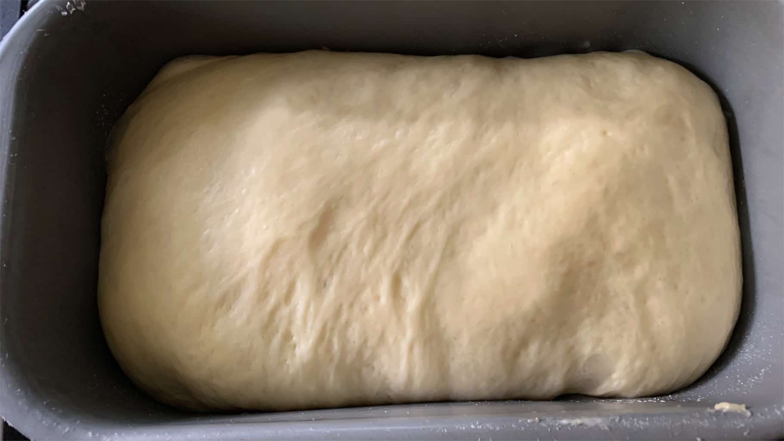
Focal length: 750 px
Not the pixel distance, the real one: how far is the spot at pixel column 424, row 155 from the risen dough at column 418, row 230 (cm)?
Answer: I get 2.3cm.
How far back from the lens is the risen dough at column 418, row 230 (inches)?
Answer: That's 8.7in.
